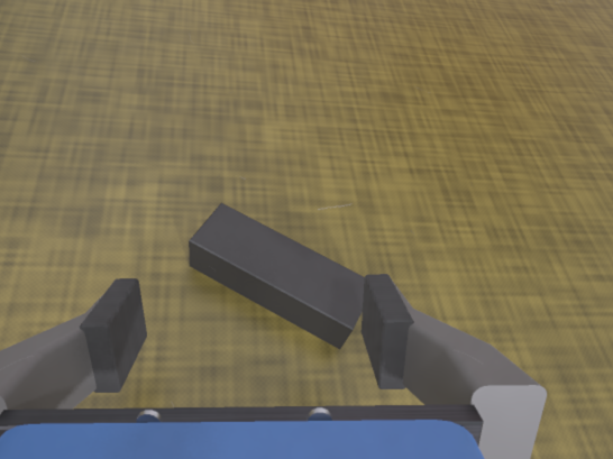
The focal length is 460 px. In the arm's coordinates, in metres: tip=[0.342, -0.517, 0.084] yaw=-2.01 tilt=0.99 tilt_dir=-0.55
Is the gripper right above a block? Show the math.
Block: pixel (278, 274)
Where the gripper would land if lowered straight down: (241, 356)
Offset right in the picture ~ 0.012 m
Offset up in the picture ~ 0.028 m
Picture right, in the arm's axes = (cos(yaw), sin(yaw)) = (cos(-2.01), sin(-2.01)) = (-0.425, -0.905)
Picture up, in the arm's axes = (-sin(yaw), cos(yaw)) = (0.905, -0.425)
Move = offset right * picture right + offset up * picture up = 0.012 * (-0.425, -0.905) + 0.028 * (0.905, -0.425) = (0.020, -0.023) m
New position = tip + move = (0.342, -0.517) + (0.020, -0.023) = (0.362, -0.540) m
Distance to move = sqrt(0.020**2 + (-0.023)**2) = 0.030 m
Lined up (within 0.02 m)? 0.030 >= 0.02, so no
